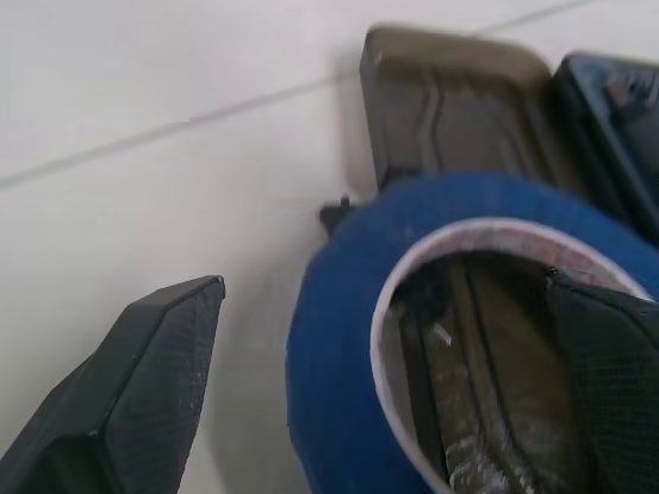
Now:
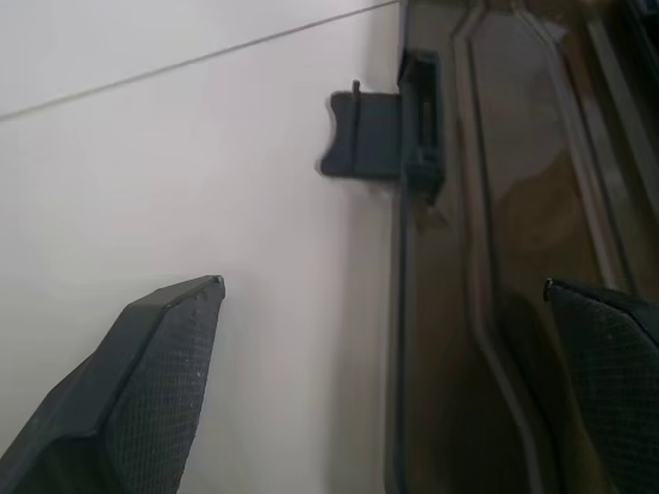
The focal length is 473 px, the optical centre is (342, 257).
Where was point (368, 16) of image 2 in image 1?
[335, 93]
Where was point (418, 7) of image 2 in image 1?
[379, 97]
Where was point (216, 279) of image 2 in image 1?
on the gripper
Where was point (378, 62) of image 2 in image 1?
[341, 147]
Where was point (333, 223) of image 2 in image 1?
hidden
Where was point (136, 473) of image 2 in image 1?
on the gripper
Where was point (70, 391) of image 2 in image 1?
on the gripper
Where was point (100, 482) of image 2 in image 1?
on the gripper
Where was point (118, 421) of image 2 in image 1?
on the gripper
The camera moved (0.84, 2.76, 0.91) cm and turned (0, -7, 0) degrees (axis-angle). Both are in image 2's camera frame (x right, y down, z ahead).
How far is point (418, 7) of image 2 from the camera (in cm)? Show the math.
Match in image 1: (379, 97)
Lens distortion: small
Without the rotation = (379, 97) rotated by (0, 7, 0) degrees = (438, 94)
Disparity in y = 94 - 7 = 87 px
Pixels from centre = 94 - 257 = -163 px
Depth = (focal length × move down - pixels from centre × move ahead) / disparity = (473 × 2.76 - (-163) × 0.91) / 87 = (1305.48 - (-148.33)) / 87 = 1453.81 / 87 = 16.7 cm
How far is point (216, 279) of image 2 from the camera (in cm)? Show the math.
Match in image 1: it moves with the camera, so can't triangulate
Depth by eye ≈ 10.2 cm
